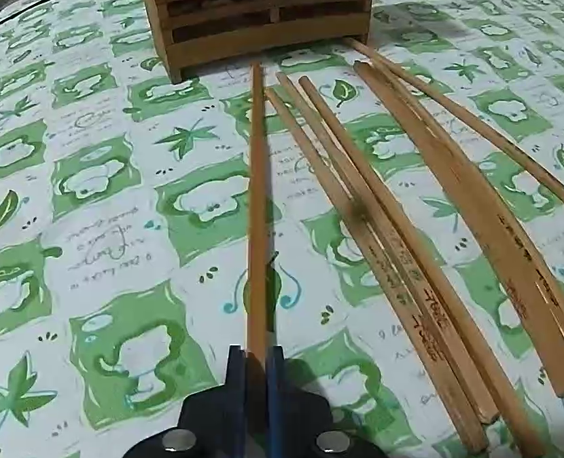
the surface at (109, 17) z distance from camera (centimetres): 31.7
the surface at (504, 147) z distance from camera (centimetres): 20.0
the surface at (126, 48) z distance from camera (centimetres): 27.0
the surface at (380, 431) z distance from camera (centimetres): 11.2
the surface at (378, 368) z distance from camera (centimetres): 12.5
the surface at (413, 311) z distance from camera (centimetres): 13.9
